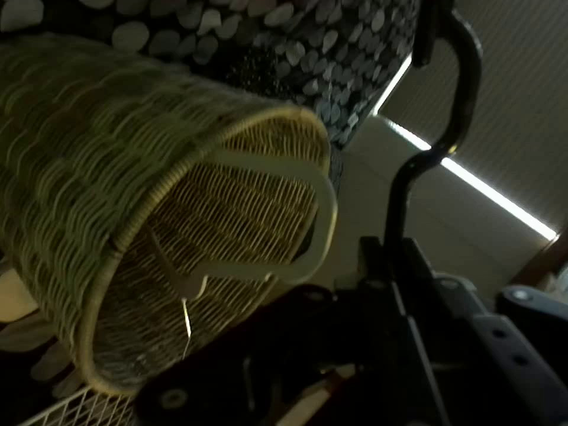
Q1. How distant is the basket at pixel (61, 148) from the point at (167, 175) (m)? Roughly is fine.
A1. approx. 0.09 m

Q2. Is the basket at pixel (61, 148) nearer than 0.5 m to the camera or not?
A2. yes

Q3. Say whether the point at (333, 29) sits closer to the lens than the point at (171, 399) does.
A3. no

